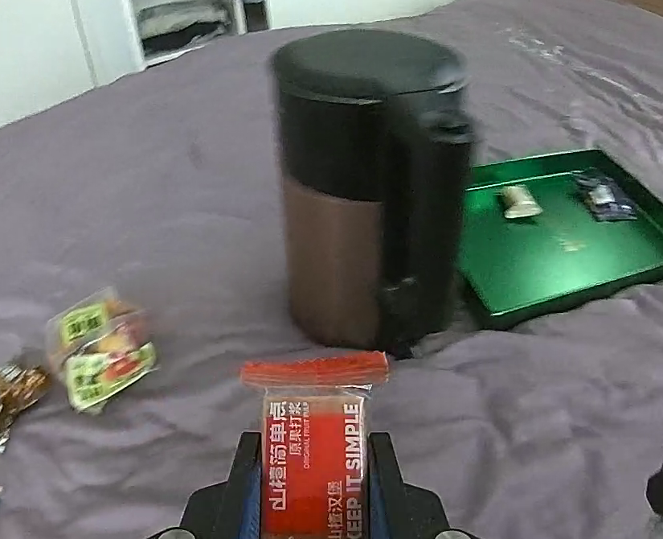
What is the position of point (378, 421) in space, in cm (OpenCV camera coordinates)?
(3.0, 9.6, 30.6)

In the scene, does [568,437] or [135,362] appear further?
[135,362]

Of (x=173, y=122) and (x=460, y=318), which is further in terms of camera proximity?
(x=173, y=122)

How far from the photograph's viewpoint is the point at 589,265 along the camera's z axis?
431mm

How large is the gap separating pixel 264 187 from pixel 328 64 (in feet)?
1.024

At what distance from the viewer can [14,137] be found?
885 millimetres

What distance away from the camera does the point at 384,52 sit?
25.5cm

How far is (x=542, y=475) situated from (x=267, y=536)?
22.9cm

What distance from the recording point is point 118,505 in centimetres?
26.2

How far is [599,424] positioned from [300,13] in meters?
1.549

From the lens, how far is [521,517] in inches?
9.52

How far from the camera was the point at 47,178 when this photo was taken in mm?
666

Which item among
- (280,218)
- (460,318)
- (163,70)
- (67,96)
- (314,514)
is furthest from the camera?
(67,96)

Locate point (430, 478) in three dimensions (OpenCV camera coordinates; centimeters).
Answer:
(5.9, 12.1, 26.9)

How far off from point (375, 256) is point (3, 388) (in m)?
0.308

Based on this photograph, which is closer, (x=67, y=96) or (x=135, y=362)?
(x=135, y=362)

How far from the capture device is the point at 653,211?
1.584ft

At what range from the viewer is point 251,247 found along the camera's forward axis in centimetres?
46.2

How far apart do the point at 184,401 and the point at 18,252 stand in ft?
1.133

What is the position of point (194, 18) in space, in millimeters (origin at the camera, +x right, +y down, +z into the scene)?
(-455, -875, 1509)

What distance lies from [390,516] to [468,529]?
0.649ft

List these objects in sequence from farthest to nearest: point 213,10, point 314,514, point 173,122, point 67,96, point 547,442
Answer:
point 67,96 → point 213,10 → point 173,122 → point 547,442 → point 314,514

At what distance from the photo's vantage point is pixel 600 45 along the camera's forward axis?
0.863 m
